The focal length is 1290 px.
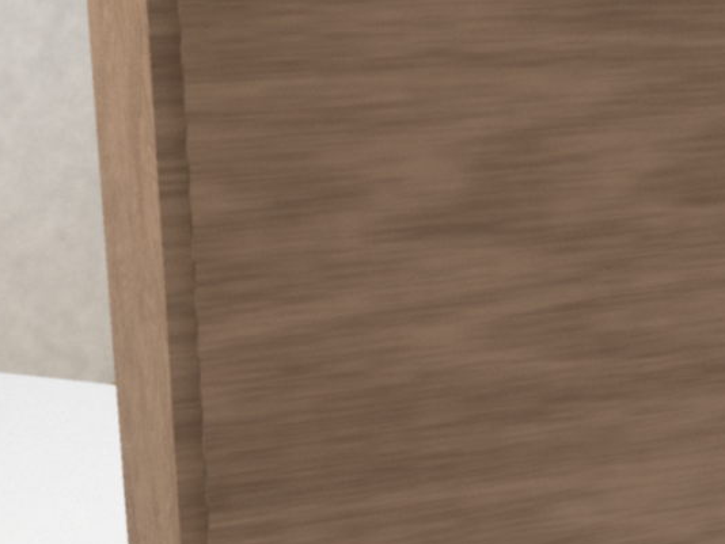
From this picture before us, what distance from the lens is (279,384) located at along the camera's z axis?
1.131ft

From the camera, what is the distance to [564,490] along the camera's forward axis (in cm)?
37.9

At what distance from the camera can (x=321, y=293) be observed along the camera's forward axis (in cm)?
34.1

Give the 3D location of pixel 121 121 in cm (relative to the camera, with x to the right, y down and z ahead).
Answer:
(-7.5, -4.7, 40.3)

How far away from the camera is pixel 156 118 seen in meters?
0.32

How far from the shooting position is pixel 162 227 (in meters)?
0.33

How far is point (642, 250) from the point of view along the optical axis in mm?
364

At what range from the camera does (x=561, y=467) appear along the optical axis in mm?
377

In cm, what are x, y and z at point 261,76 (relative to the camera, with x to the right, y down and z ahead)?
(-2.5, -4.8, 32.0)

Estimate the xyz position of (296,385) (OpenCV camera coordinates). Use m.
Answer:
(-0.018, 0.030, 0.346)

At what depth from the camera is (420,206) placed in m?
0.34

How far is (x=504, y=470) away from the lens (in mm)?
372
